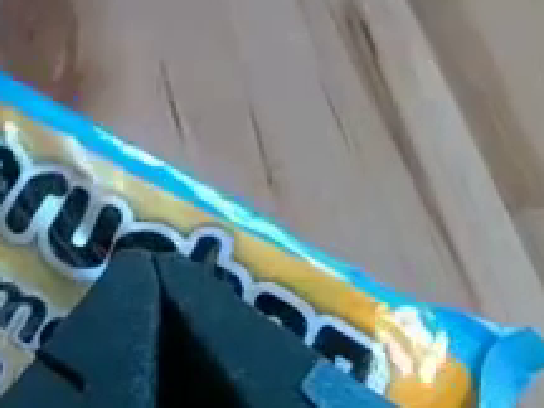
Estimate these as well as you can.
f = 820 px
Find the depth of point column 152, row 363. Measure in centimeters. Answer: ~7.5 centimetres
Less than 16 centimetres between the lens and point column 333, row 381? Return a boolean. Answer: true
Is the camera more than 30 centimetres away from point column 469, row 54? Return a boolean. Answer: false
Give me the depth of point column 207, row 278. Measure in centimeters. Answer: ~10.0 centimetres
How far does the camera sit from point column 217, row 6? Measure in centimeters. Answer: ~14.4 centimetres
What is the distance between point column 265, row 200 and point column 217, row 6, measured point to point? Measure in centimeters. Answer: ~3.6 centimetres
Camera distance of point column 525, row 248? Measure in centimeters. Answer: ~14.1 centimetres
